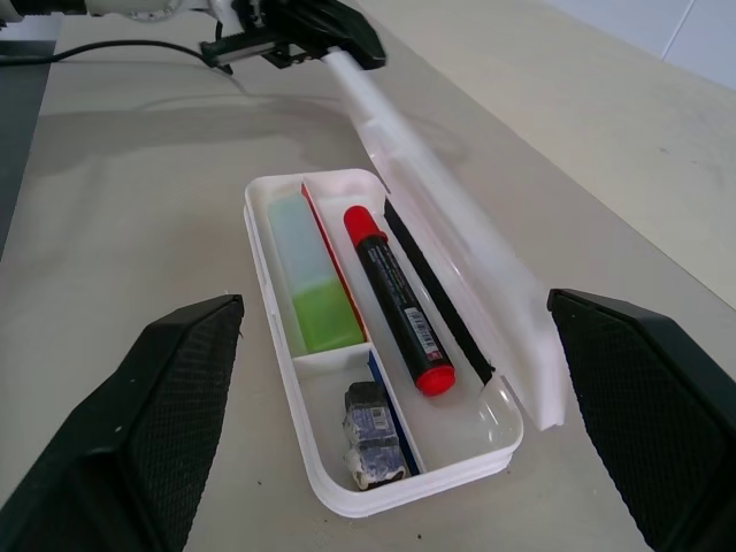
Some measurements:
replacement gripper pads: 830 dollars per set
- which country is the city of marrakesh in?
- morocco
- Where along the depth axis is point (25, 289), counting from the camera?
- 9.2 inches
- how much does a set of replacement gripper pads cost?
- 830 dollars
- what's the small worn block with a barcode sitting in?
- a small compartment of the white case
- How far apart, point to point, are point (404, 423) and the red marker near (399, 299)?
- 2.5 inches
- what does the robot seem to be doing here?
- opening or closing the case's lid
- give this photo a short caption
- robot grippers at an open pencil case
